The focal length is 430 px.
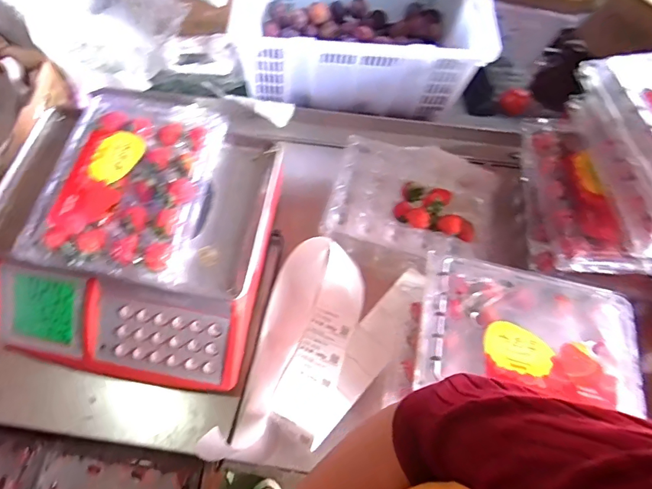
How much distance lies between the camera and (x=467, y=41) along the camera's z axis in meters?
0.686

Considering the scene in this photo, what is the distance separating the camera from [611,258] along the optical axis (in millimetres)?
574

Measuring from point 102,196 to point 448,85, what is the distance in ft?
1.731

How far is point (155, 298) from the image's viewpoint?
48.6cm

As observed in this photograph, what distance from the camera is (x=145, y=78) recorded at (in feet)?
2.370

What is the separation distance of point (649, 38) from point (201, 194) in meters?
0.648

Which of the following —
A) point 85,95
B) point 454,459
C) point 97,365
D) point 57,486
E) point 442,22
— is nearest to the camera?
point 454,459

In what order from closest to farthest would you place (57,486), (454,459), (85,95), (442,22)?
1. (454,459)
2. (57,486)
3. (85,95)
4. (442,22)

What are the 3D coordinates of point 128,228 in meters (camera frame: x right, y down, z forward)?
(-0.219, -0.018, 0.456)

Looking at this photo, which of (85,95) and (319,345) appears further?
(85,95)

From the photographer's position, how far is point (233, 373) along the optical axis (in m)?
0.521

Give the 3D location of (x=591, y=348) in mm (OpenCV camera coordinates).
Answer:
(288, 114, 516)

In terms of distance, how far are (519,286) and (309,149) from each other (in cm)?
37.0

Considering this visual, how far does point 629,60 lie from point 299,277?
1.559ft

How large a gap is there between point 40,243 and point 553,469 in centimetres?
47.6

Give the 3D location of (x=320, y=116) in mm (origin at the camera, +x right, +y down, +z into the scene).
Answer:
(-13, -220, 739)

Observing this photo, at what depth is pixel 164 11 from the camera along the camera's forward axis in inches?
27.22

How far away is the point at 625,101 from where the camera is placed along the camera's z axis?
0.528 meters

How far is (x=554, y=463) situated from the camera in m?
0.227

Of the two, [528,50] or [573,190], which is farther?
[528,50]

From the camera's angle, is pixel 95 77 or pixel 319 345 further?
pixel 95 77

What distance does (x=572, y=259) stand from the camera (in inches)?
23.27

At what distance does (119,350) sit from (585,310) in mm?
556
